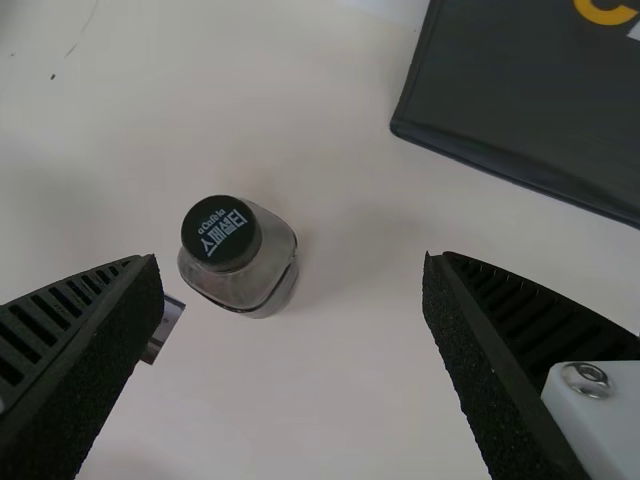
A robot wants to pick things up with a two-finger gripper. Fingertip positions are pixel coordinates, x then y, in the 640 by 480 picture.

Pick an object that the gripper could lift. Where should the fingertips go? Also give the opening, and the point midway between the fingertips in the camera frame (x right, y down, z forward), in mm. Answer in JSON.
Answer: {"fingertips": [[184, 286], [282, 214]], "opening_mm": 69, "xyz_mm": [-50, 6, 227]}

